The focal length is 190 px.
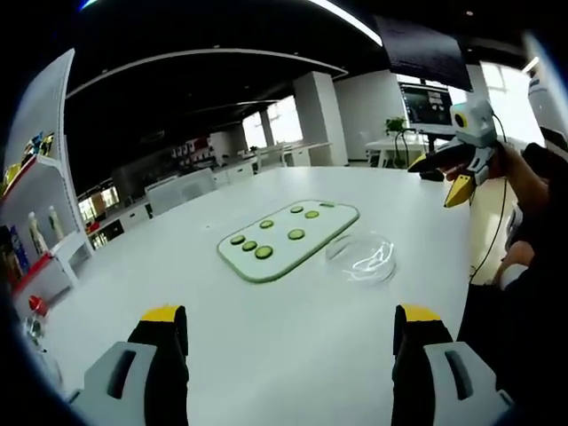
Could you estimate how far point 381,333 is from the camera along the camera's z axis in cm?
14.7

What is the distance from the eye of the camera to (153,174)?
4.267 meters

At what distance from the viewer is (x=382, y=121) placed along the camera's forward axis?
3844 millimetres

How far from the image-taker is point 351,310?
0.186m

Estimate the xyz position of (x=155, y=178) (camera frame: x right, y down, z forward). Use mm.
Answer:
(-3907, -1104, 4352)

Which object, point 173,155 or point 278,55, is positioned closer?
point 278,55

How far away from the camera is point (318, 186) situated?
2.180 feet

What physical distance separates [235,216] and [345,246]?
367 millimetres

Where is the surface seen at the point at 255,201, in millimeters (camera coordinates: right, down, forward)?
(-122, -52, 644)

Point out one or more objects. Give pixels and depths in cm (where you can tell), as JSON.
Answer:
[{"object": "cable", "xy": [499, 224]}, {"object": "clear petri dish", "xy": [360, 257]}, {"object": "monitor", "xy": [428, 105], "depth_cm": 61.6}, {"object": "round white table", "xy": [266, 336], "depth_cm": 17.5}]

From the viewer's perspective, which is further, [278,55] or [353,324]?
[278,55]

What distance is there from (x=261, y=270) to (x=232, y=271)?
57 millimetres

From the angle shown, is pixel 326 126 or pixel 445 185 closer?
pixel 445 185

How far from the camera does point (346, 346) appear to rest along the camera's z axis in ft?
0.477

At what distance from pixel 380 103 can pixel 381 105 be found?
0.171 feet

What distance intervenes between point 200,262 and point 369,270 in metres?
0.313

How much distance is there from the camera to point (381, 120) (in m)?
3.844

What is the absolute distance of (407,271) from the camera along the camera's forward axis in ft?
0.700
